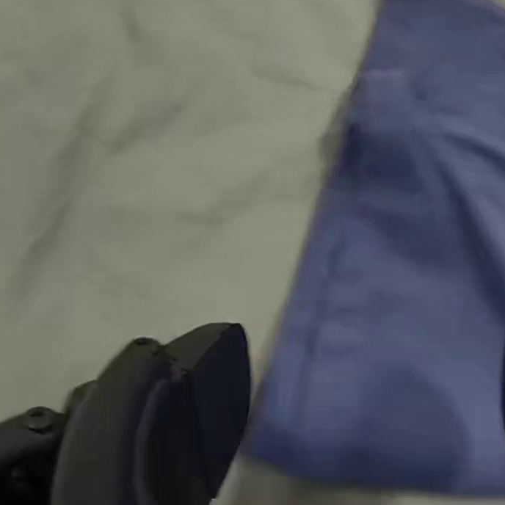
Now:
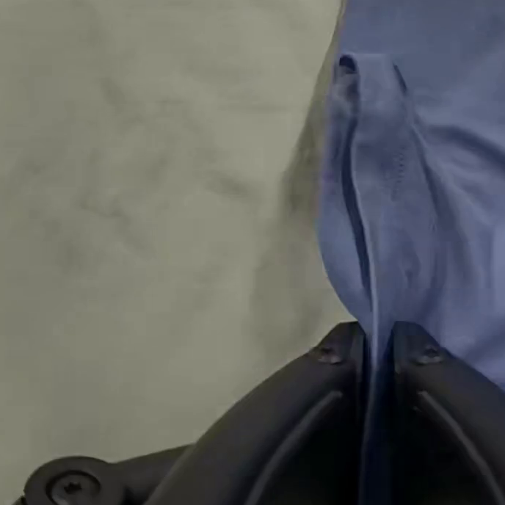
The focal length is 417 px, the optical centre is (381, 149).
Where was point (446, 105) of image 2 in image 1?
[463, 116]
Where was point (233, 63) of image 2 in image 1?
[263, 34]
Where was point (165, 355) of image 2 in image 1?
[151, 298]
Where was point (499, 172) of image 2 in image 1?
[501, 184]
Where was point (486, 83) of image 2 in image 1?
[495, 107]
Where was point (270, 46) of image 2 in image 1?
[301, 28]
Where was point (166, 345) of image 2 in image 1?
[155, 287]
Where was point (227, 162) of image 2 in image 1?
[247, 120]
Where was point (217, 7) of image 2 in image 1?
out of view
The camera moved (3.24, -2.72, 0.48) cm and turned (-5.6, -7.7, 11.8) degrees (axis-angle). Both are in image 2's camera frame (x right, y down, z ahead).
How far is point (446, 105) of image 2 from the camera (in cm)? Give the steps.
Same point in image 1: (463, 116)
Lens distortion: small
With the camera's turn undone = (463, 116) rotated by (5.6, 7.7, -11.8) degrees = (511, 50)
Disparity in x = 511 − 446 = 65 px
Pixels from centre = 511 − 381 = 130 px
Depth = (focal length × move right − pixels from centre × move ahead) ÷ disparity = (417 × 3.24 − 130 × 0.48) ÷ 65 = (1351.08 − 62.4) ÷ 65 = 1288.68 ÷ 65 = 19.8 cm
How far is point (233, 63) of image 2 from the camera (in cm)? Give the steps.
Same point in image 1: (263, 34)
Lens distortion: too large to triangulate
Estimated depth ≈ 22.4 cm
